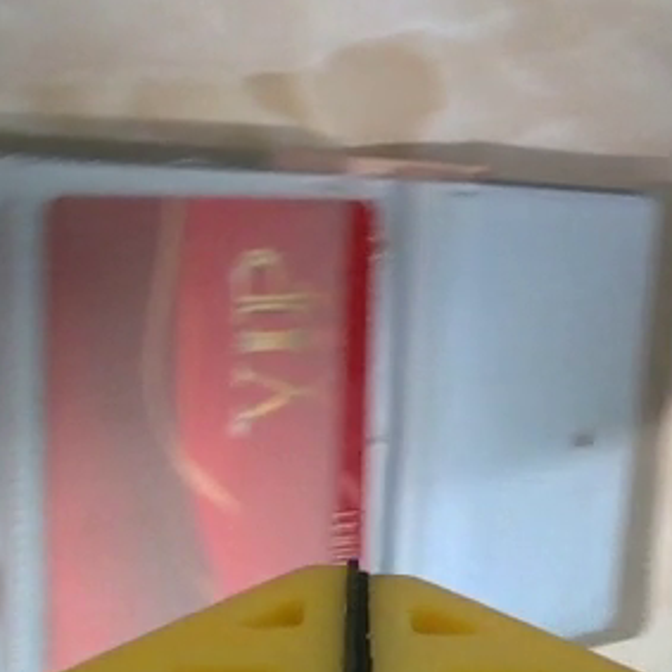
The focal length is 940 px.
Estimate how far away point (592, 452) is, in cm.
19.9
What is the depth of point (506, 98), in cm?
18.4
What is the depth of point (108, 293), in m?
0.138
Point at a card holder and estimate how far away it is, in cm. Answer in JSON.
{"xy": [473, 359], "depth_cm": 17.7}
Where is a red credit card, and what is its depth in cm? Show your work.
Location: (205, 319)
Edges: (46, 433), (364, 433)
Apparent size = 364 - 46 = 318 px
Real size ≈ 5.3 cm
Distance = focal length × real size / apparent size = 940 × 5.3 / 318 = 15.7 cm
